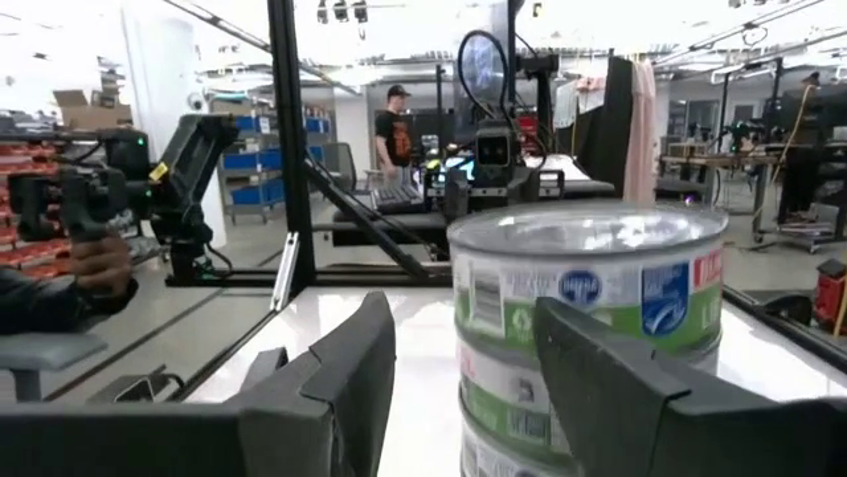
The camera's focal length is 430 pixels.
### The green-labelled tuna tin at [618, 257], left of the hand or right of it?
right

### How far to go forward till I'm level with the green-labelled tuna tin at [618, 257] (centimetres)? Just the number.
0.7

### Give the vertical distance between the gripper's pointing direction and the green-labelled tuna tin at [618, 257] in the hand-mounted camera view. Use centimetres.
up by 1.2

